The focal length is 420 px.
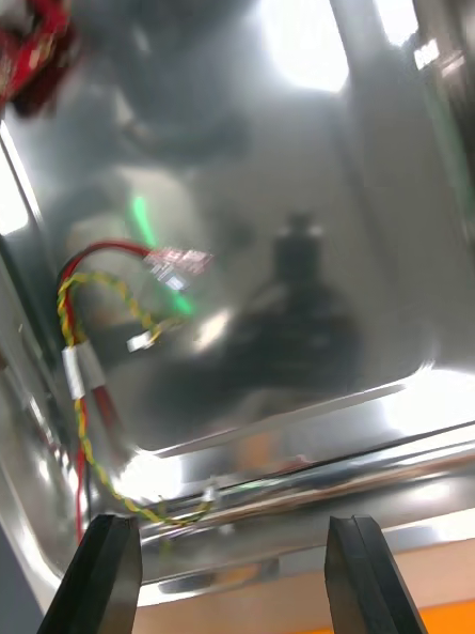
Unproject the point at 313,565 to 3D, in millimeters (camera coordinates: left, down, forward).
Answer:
(-32, 103, 173)

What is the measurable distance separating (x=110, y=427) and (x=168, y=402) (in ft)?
0.108

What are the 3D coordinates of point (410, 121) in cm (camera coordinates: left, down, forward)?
(-6.9, -7.9, 16.9)

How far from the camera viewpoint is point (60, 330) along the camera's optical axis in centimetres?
20.3

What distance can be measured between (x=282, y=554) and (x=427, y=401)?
0.302 ft

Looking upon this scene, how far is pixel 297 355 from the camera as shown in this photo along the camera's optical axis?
0.624 feet

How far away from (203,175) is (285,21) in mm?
68

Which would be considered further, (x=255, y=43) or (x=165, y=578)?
(x=165, y=578)

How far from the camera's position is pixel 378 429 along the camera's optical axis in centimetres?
19.0

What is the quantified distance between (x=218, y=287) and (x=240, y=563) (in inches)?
4.89

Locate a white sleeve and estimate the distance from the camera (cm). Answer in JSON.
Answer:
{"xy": [75, 375], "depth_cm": 20.5}

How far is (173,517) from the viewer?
20.7cm

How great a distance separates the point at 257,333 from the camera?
19.1 cm

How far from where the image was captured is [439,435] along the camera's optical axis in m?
0.186

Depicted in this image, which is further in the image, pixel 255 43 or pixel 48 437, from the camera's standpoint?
pixel 48 437

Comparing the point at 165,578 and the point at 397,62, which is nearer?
the point at 397,62

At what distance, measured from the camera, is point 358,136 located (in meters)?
0.173

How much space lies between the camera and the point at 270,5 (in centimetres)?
17.0
